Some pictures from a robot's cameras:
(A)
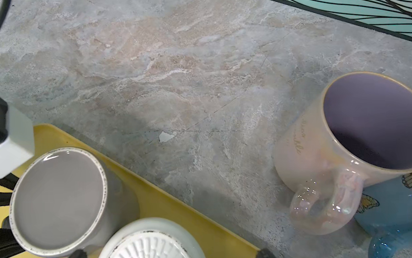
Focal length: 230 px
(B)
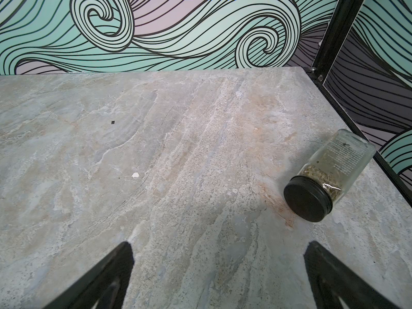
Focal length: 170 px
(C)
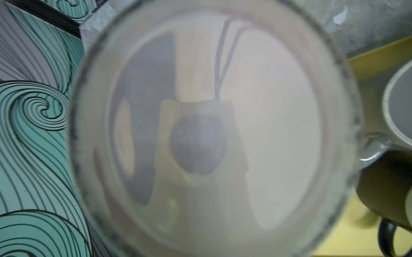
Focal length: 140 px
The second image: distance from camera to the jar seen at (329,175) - 15.8 centimeters.
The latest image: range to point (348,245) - 21.5 centimeters.
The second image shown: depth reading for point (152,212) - 19.1 centimeters.
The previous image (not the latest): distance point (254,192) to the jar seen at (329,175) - 7.6 centimeters.
